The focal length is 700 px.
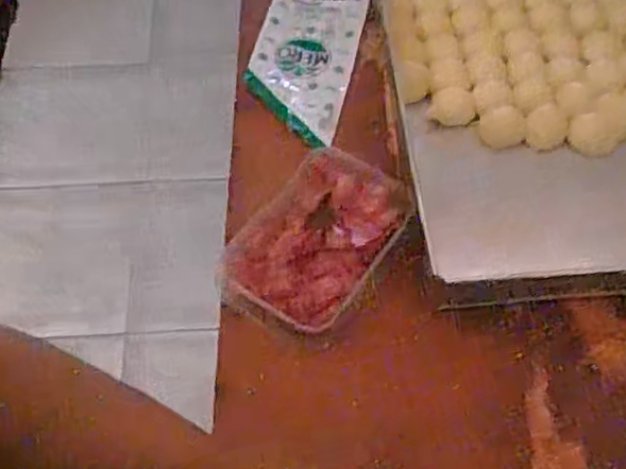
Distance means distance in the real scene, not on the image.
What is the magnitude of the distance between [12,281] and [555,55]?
0.577 meters

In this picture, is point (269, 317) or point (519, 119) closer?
point (269, 317)

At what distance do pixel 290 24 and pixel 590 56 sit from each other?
0.328 meters

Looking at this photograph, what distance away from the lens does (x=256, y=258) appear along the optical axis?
24.40 inches

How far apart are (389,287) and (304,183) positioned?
138 millimetres

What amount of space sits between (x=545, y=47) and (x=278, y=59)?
0.286 metres

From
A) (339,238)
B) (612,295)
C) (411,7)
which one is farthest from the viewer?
(411,7)

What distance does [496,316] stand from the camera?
57.3 cm

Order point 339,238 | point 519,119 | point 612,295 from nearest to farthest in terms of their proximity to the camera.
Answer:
point 612,295
point 339,238
point 519,119

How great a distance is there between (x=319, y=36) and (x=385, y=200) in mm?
255

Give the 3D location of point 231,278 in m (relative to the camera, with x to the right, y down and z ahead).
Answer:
(-0.071, 0.039, 0.610)

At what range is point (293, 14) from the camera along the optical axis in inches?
31.94

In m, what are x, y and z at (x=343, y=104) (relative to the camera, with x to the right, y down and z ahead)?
(0.032, -0.136, 0.731)

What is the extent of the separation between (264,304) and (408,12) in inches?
14.95

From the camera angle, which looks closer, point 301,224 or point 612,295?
point 612,295

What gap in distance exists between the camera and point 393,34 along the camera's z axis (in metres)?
0.760

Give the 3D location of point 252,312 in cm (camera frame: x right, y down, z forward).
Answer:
(-5.2, 6.7, 59.5)

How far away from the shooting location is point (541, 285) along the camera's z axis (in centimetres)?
57.4

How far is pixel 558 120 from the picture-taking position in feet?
2.315

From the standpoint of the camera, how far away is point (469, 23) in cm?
76.0

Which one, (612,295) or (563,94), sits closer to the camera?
(612,295)

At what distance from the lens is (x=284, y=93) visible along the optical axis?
747 mm

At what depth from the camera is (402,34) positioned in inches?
29.78
